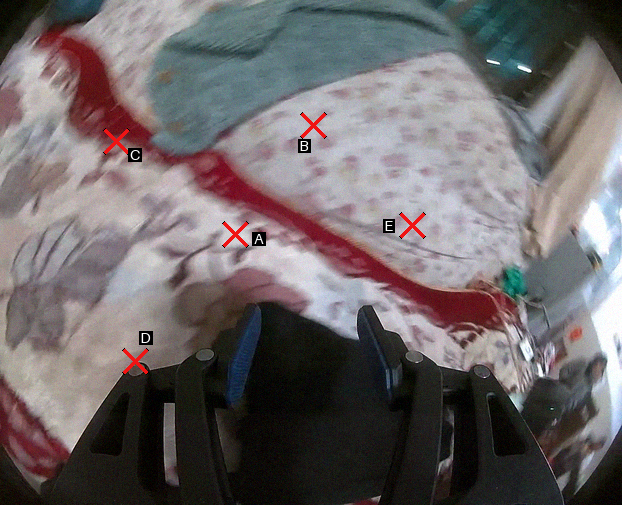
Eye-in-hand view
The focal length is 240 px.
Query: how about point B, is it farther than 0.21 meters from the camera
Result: Yes
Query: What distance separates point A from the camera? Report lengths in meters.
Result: Its depth is about 0.266 meters.
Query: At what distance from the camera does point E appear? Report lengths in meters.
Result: Close to 0.480 meters.
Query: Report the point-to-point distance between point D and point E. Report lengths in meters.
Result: They're about 0.515 meters apart.
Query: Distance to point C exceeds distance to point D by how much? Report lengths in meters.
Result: Estimated 0.126 meters.
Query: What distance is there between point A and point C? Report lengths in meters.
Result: approx 0.250 meters
